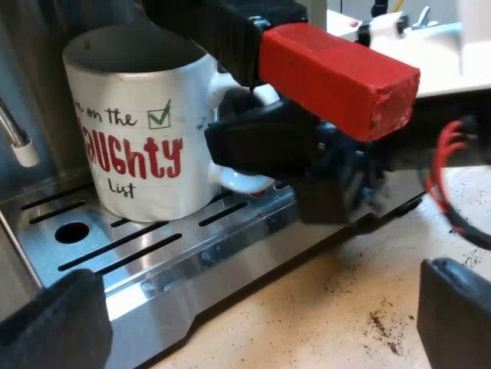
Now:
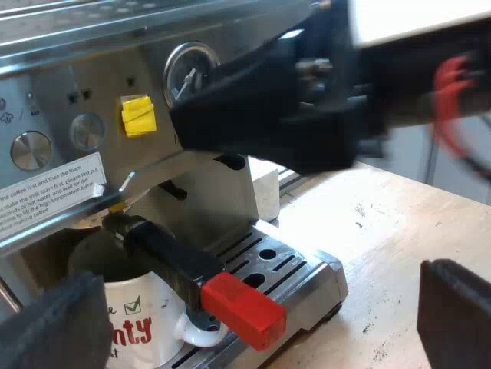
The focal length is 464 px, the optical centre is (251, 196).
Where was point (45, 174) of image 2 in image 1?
out of view
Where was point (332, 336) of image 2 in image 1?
[408, 231]
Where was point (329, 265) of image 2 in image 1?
hidden
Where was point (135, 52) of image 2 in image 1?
out of view
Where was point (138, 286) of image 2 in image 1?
[169, 85]
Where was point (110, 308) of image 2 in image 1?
[128, 116]
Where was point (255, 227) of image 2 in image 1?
hidden
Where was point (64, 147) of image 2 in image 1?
out of view
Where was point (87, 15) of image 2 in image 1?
out of view
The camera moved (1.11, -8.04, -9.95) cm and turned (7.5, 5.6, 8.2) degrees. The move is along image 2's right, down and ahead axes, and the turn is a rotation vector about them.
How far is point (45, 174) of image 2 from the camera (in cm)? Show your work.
Same point in image 1: out of view, so can't triangulate
Estimated depth ≈ 23.6 cm
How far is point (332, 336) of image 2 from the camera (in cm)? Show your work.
Same point in image 1: (408, 231)
Lens distortion: small
With the camera's turn undone = (408, 231) rotated by (-7.5, -5.6, -8.2) degrees = (369, 272)
Shift in y = 272 − 336 = -64 px
Pixels from centre = 272 − 196 = 76 px
Depth = (focal length × move down − pixels from centre × move ahead) / shift = (464 × (-8.04) − 76 × (-9.95)) / (-64) = (-3730.56 − (-756.2)) / (-64) = -2974.36 / (-64) = 46.5 cm
